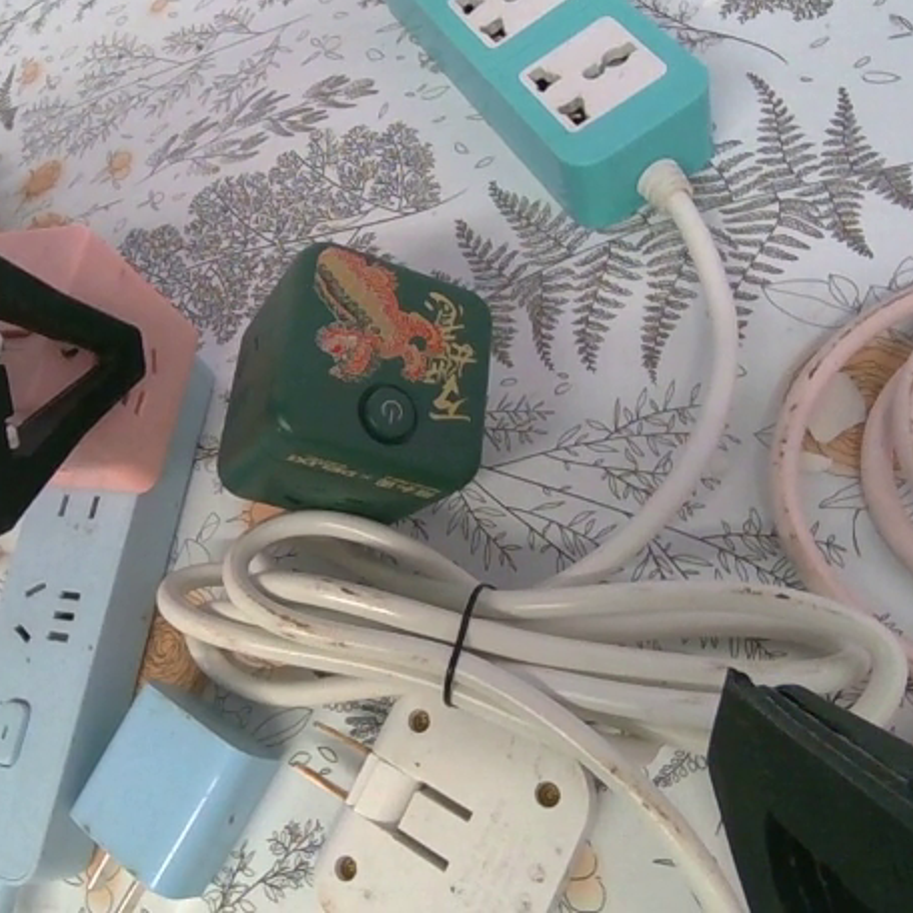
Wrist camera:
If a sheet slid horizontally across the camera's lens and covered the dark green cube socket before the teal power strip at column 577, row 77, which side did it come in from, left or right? left
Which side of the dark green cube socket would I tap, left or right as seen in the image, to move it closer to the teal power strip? left
